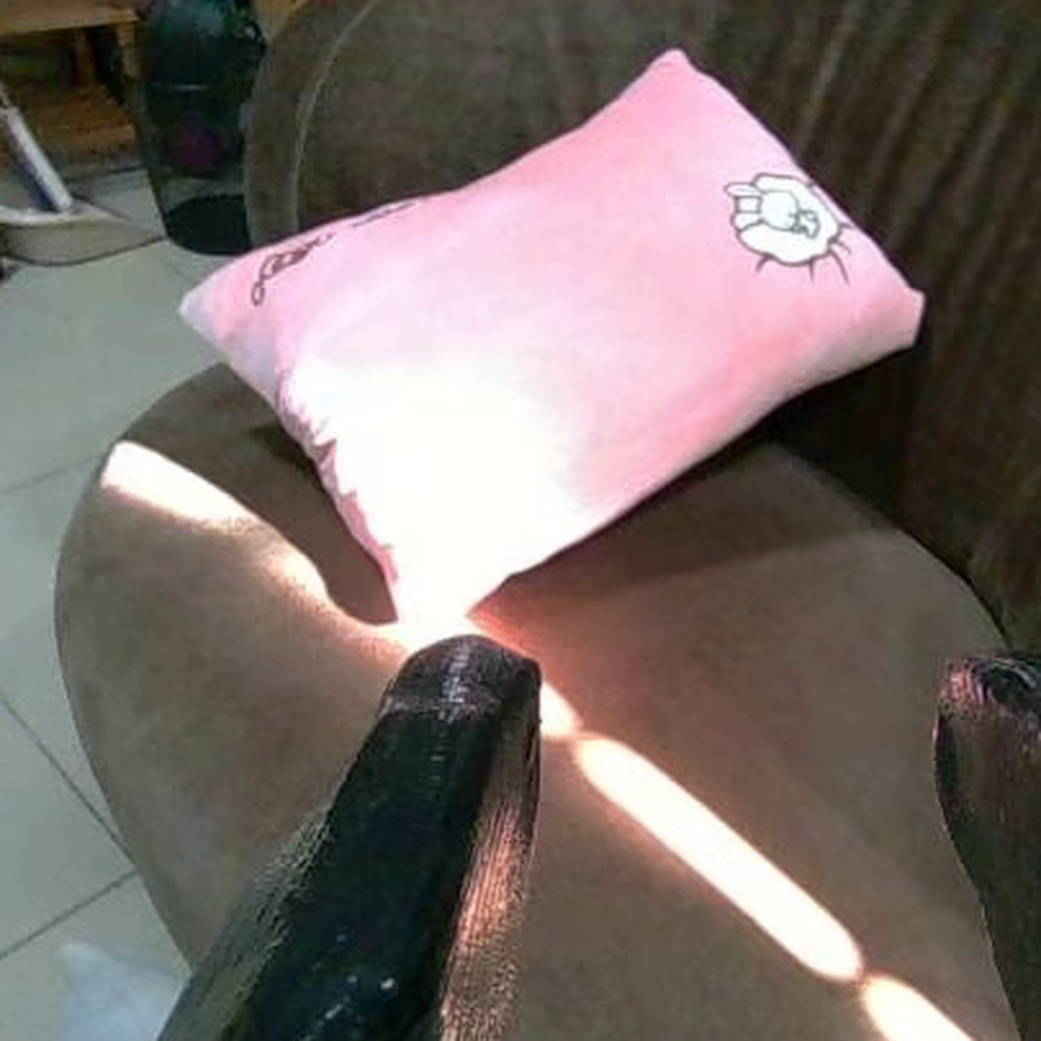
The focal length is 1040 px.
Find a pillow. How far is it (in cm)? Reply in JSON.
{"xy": [497, 358], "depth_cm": 55.7}
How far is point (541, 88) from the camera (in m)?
0.738
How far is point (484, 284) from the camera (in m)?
0.576
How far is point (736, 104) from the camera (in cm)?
69.6
